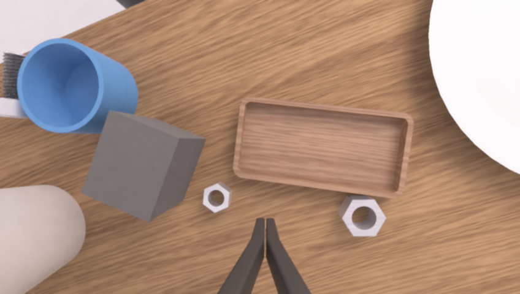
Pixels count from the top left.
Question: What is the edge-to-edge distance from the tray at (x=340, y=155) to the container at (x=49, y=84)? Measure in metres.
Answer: 0.086 metres

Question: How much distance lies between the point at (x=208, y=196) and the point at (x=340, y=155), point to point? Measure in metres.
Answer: 0.104 metres

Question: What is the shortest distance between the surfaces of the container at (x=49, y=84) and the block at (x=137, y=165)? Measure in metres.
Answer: 0.017 metres

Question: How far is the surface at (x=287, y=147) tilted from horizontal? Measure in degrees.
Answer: 0 degrees

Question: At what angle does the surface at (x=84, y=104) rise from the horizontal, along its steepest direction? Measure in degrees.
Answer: 0 degrees

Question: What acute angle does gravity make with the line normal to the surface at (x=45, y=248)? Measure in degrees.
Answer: 85 degrees

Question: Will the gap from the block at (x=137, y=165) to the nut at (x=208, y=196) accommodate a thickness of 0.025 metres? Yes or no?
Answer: no

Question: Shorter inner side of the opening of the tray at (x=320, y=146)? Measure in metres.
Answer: 0.052 metres

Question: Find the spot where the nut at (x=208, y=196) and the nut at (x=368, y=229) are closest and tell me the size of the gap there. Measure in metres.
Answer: 0.082 metres

